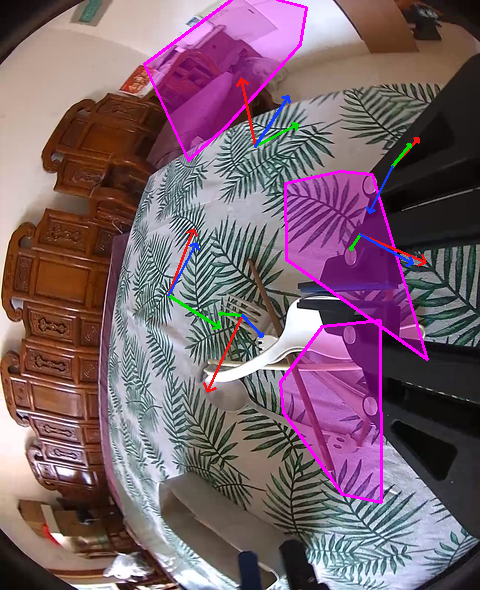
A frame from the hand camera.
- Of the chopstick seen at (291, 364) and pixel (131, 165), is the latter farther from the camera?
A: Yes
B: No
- A
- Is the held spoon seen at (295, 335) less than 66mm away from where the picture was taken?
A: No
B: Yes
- A
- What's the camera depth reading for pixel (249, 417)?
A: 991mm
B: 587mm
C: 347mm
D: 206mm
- D
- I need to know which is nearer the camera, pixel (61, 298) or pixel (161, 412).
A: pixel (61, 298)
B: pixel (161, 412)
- B
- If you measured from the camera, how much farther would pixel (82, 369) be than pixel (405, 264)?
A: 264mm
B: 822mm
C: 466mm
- B
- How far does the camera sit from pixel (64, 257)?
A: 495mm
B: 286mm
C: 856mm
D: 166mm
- C
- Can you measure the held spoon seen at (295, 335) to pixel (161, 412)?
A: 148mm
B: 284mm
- B
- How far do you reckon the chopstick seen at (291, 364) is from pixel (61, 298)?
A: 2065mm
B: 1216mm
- B
